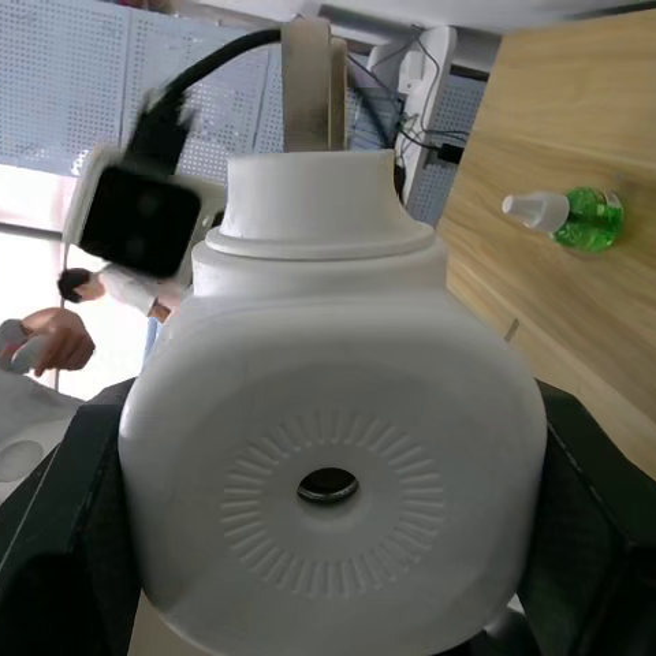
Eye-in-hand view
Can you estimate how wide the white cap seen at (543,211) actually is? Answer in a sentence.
A gripper closing on the white cap seen at (543,211) needs an opening of about 2.6 cm.

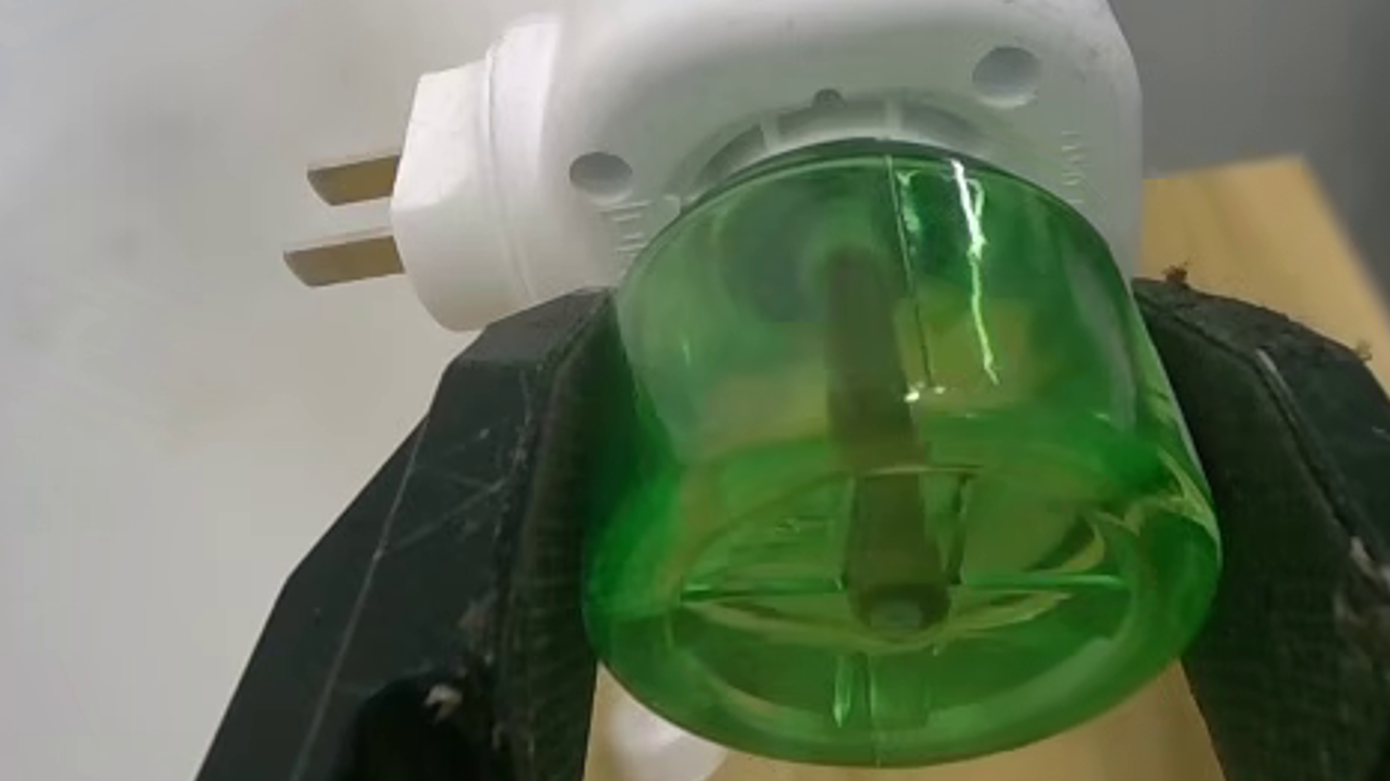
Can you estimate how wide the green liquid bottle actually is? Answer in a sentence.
A gripper closing on the green liquid bottle needs an opening of about 3.8 cm.

